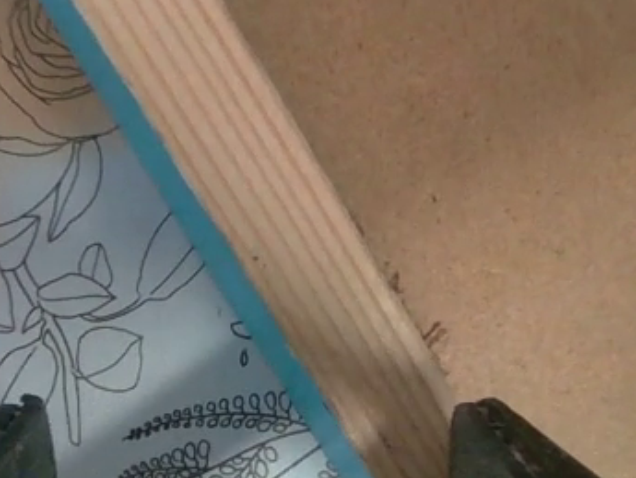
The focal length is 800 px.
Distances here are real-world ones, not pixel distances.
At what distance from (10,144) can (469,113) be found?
6.1cm

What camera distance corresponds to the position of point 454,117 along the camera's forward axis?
0.357 feet

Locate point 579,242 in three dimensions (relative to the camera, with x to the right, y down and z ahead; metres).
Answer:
(0.037, 0.000, 0.120)

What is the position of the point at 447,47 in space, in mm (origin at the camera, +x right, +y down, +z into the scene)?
(17, -26, 107)

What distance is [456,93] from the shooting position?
10.8 cm

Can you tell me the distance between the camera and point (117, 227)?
10.3 centimetres

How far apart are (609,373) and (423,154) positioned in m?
0.05

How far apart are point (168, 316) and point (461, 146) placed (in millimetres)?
46

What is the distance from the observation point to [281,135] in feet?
0.29

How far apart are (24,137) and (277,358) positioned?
0.04 m

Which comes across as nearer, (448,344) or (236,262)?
(236,262)

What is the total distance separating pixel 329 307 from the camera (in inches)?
3.75

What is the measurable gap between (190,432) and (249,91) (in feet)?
0.16

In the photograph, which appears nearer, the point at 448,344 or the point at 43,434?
the point at 43,434

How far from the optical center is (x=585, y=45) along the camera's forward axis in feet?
0.38

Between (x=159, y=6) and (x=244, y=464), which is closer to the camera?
(x=159, y=6)

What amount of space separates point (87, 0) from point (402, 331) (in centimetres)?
5.3

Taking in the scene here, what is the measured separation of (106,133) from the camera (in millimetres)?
101

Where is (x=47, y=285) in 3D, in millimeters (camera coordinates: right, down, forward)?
(-35, 6, 101)

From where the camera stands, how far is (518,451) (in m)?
0.08

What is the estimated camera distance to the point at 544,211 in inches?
4.60
